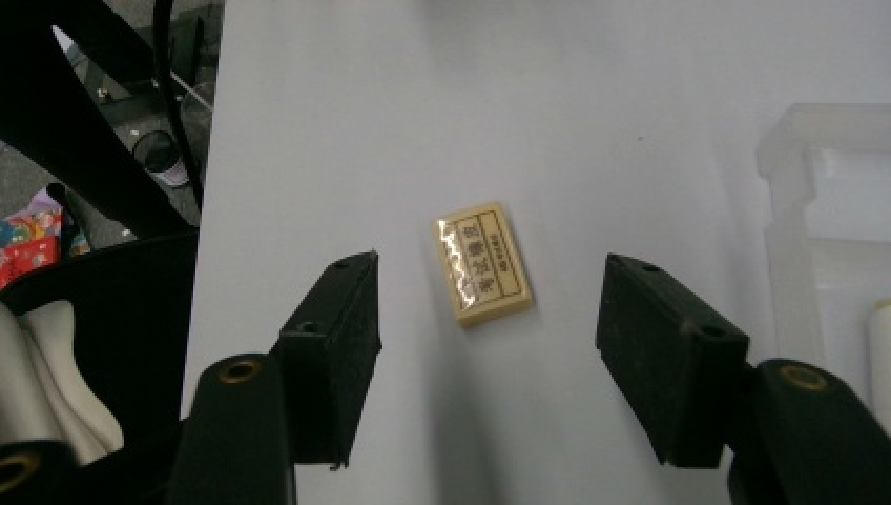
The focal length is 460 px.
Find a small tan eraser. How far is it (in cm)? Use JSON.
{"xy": [484, 261], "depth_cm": 13.4}
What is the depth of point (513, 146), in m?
0.162
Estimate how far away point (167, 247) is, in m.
0.401
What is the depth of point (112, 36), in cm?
108.9
